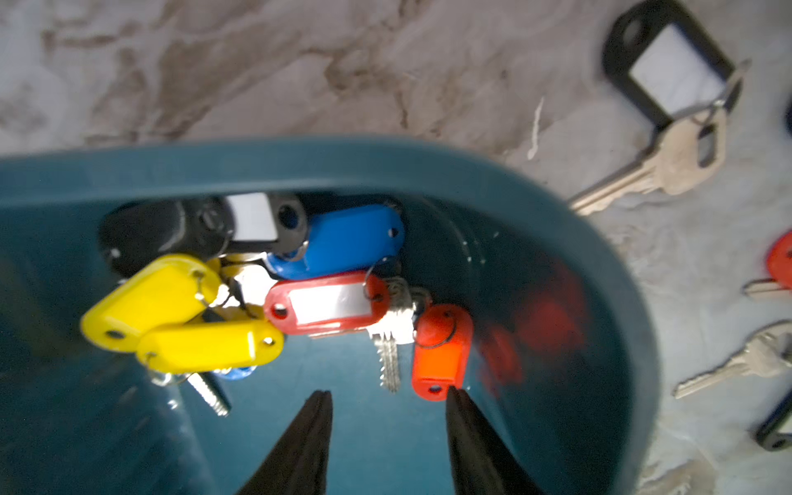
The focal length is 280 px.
Does the red-tagged key @ (345,301) stretch wider than 1.7 inches?
no
Actual length of the red-tagged key @ (345,301), please. A rough figure will do. Tell me briefly.
About 2 inches, I think.
Need depth of the red-tagged key @ (345,301) from the camera. A rough figure will do. Tell me briefly.
Somewhere near 4 inches.
